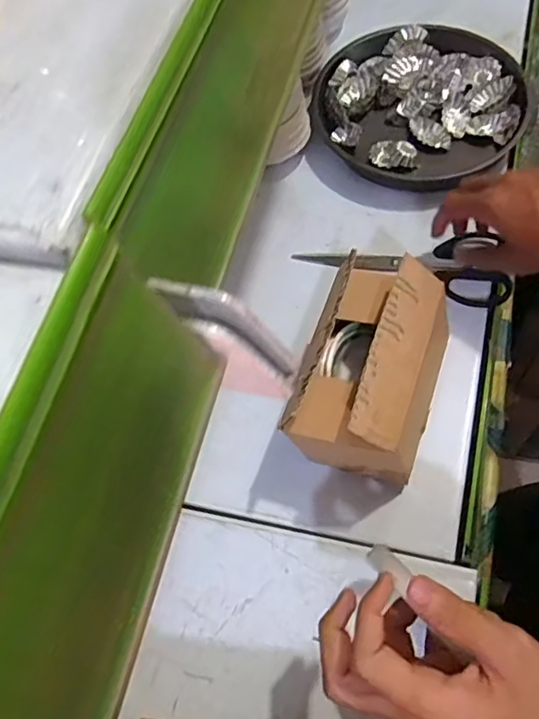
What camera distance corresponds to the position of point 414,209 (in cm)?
51.1

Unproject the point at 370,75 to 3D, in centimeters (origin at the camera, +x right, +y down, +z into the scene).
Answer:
(11.3, -30.5, 56.8)

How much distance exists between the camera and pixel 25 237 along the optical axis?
0.350 ft

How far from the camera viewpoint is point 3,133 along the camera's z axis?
4.68 inches

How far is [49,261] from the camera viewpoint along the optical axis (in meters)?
0.104

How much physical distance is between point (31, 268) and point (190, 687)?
1.234ft

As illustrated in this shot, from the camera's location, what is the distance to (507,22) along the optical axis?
0.665 metres

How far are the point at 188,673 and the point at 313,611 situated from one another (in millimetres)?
91

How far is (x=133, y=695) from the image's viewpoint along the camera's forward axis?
0.406 m

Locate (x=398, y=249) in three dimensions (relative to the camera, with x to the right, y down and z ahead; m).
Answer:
(0.126, -0.106, 0.505)

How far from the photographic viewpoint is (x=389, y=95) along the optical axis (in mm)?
564

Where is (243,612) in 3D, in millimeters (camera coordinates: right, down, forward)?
(-11, 175, 414)

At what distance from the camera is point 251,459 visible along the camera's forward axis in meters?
0.466

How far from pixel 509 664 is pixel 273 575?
198 mm

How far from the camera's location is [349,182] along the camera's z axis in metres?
0.547
